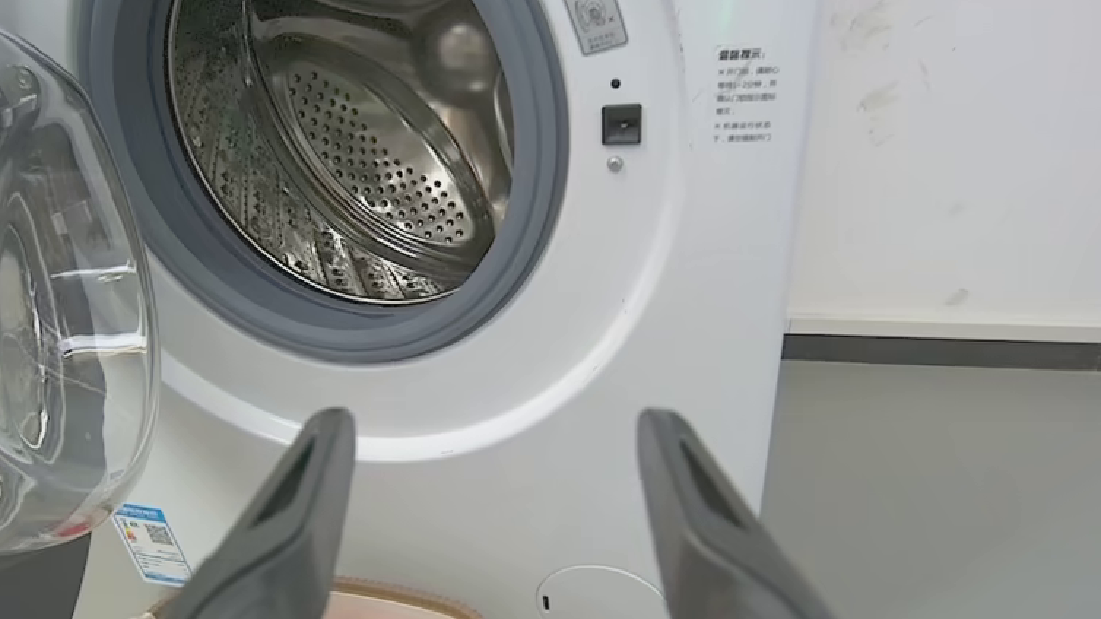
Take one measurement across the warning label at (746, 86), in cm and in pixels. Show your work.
Real size ≈ 4.5 cm
Edges: (744, 141), (748, 47)
Size in the image = sqrt((748 - 744)^2 + (141 - 47)^2) = 94 px
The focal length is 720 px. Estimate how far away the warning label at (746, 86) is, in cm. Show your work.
Depth = focal length * real size / size in the image = 720 * 4.5 / 94 = 34.5 cm
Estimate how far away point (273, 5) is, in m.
0.788
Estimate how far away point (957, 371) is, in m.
0.997
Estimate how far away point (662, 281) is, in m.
0.430
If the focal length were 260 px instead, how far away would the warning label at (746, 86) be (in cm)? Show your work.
Depth = focal length * real size / size in the image = 260 * 4.5 / 94 = 12.4 cm
